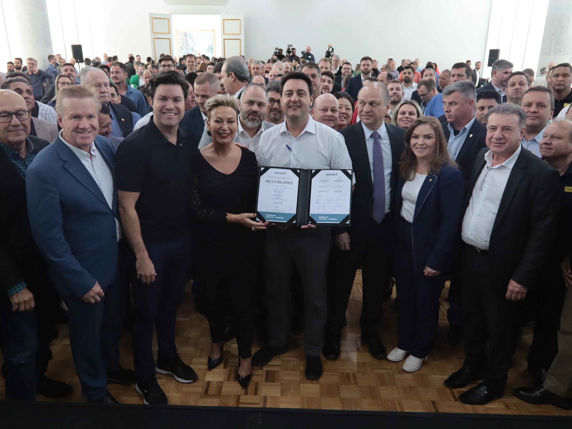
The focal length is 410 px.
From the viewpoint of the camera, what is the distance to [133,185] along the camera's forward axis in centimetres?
209

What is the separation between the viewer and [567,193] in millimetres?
2488

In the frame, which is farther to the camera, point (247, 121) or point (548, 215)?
point (247, 121)

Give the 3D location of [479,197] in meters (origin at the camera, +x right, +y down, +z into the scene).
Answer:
(1.12, -0.10, 2.39)

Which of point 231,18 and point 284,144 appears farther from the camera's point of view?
point 231,18

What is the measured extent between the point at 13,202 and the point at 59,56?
488 inches

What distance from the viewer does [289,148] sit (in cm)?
248

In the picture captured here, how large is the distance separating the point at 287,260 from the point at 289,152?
26.5 inches

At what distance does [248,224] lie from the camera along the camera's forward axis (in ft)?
7.44

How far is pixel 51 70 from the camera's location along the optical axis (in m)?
10.1

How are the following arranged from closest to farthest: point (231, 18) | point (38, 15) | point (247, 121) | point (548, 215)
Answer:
point (548, 215) < point (247, 121) < point (38, 15) < point (231, 18)

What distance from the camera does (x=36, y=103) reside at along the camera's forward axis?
156 inches

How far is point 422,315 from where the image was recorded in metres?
2.73

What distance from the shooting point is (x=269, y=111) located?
135 inches

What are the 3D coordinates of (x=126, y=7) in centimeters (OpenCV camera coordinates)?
(-742, -966, 1866)

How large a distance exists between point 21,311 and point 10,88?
2.24 meters

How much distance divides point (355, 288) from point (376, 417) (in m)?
2.73

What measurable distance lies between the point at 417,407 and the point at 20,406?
6.88 ft

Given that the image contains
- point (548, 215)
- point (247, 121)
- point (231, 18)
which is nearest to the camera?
point (548, 215)

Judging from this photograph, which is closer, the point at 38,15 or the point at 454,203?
the point at 454,203

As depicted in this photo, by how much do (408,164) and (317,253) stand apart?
821mm

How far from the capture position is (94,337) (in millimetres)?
2087

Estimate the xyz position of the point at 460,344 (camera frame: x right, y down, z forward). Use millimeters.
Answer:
(1322, 987, 3130)
